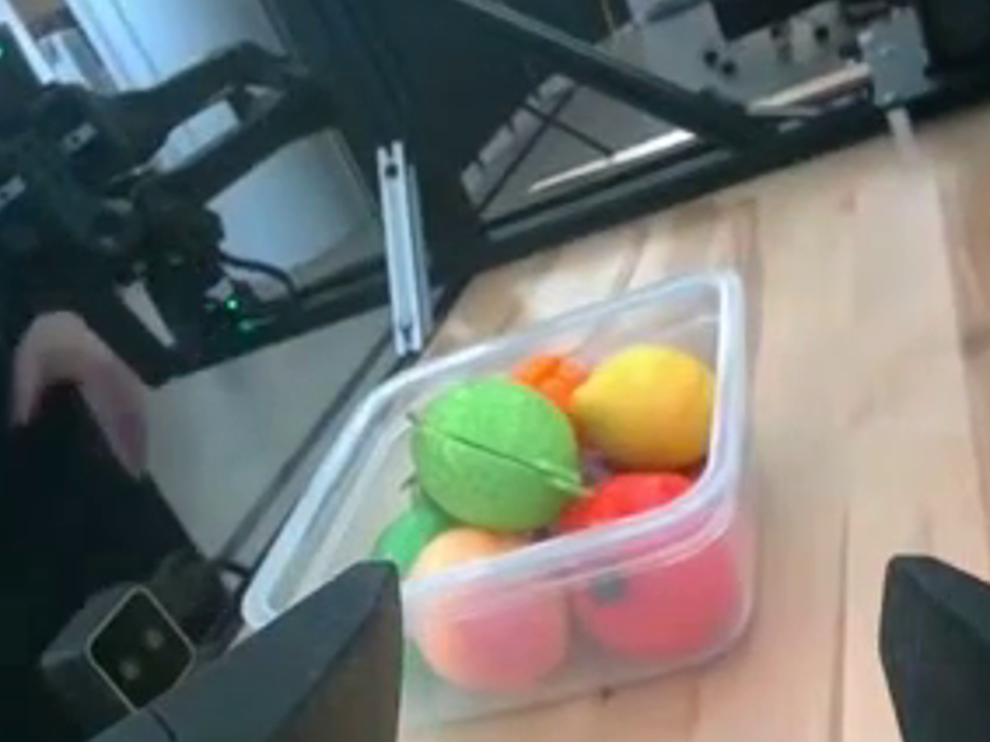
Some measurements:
Question: Is the measured width of the light green fruit located at 498,449 below 3 centimeters?
(A) No
(B) Yes
Answer: A

Question: The yellow lemon located at 645,400 needs to end up where the light green fruit located at 498,449 is; how far left/right, up/down and forward/back should it go by the camera's axes?
(A) 4.9 centimeters right, then 1.6 centimeters down, then 2.1 centimeters back
(B) 4.9 centimeters left, then 1.6 centimeters down, then 2.1 centimeters back
Answer: B

